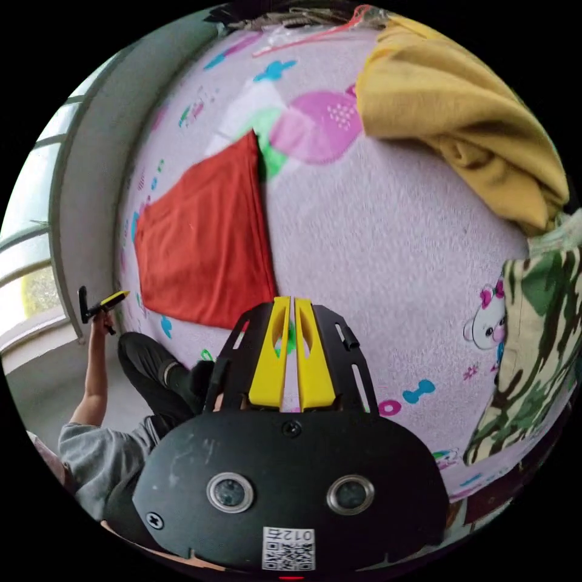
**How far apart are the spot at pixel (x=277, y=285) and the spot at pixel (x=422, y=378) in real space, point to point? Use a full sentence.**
Between the spot at pixel (x=277, y=285) and the spot at pixel (x=422, y=378), the distance is 226 mm.

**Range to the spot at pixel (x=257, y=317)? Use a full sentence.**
In camera coordinates, the spot at pixel (x=257, y=317) has a depth of 97 mm.

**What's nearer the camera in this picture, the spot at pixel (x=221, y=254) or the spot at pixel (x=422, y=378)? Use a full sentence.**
Comparing how far the spot at pixel (x=221, y=254) and the spot at pixel (x=422, y=378) are from the camera, the nearer is the spot at pixel (x=422, y=378).

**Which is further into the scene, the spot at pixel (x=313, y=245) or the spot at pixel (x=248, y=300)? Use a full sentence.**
Given the spot at pixel (x=313, y=245) and the spot at pixel (x=248, y=300), the farther one from the lens is the spot at pixel (x=248, y=300).

